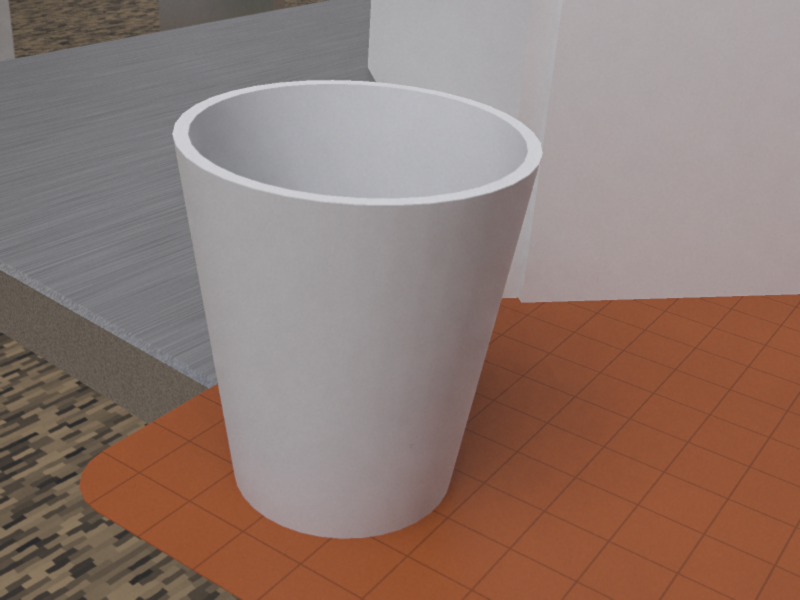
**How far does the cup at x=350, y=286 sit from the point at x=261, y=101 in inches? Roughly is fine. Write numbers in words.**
Three inches.

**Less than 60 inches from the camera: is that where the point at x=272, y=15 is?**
Yes.

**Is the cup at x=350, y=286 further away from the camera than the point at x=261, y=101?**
No.

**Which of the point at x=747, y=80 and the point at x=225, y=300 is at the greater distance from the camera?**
The point at x=747, y=80.

